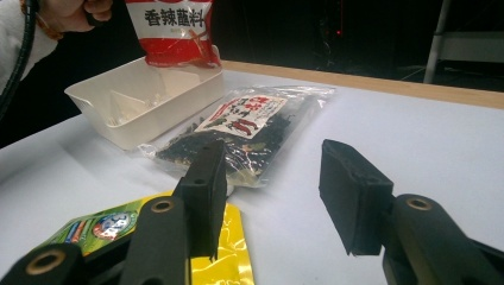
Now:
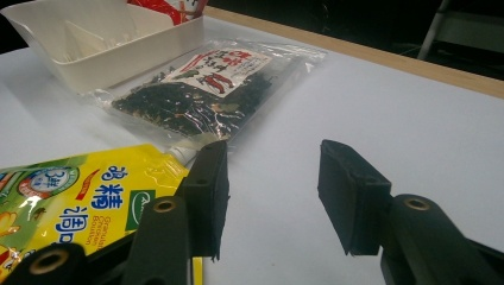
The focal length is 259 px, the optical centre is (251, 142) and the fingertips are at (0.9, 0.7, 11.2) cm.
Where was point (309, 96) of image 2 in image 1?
[326, 129]
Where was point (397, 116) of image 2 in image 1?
[408, 137]
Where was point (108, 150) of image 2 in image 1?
[157, 194]
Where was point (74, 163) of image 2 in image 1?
[132, 207]
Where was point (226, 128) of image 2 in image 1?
[257, 164]
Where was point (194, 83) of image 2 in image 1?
[224, 129]
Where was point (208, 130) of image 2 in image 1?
[242, 168]
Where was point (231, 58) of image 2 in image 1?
[252, 104]
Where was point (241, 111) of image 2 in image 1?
[268, 148]
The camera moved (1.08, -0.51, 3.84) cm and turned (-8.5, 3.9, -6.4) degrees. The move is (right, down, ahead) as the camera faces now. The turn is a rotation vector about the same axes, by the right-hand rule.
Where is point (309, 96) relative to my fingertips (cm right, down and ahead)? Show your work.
In image 1: (326, 129)
Lens distortion: small
With the camera's turn undone = (326, 129) rotated by (8.5, -3.9, 6.4) degrees = (311, 98)
Shift in x = 311 − 309 = 2 px, too small to triangulate
Depth by eye ≈ 32.0 cm
Right of the camera = (x − centre x) × depth ÷ focal length = (309 − 251) × 32.0 ÷ 259 = 7.2 cm
Down from the camera = (y − centre y) × depth ÷ focal length = (96 − 142) × 32.0 ÷ 259 = -5.7 cm
Offset = (right, down, depth) − fingertips = (7.2, -5.7, 32.0) − (0.9, 0.7, 11.2) = (6.3, -6.4, 20.8) cm
If I closed now, would that point be between the fingertips? no
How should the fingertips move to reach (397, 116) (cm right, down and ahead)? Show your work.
In image 1: (408, 137)
Lens distortion: small
With the camera's turn undone = (408, 137) rotated by (8.5, -3.9, 6.4) degrees = (388, 115)
Shift in x = 388 − 397 = -9 px, too small to triangulate
Depth by eye ≈ 28.5 cm
Right of the camera = (x − centre x) × depth ÷ focal length = (397 − 251) × 28.5 ÷ 259 = 16.1 cm
Down from the camera = (y − centre y) × depth ÷ focal length = (116 − 142) × 28.5 ÷ 259 = -2.9 cm
Offset = (right, down, depth) − fingertips = (16.1, -2.9, 28.5) − (0.9, 0.7, 11.2) = (15.2, -3.6, 17.3) cm
If I closed now, would that point be between the fingertips? no
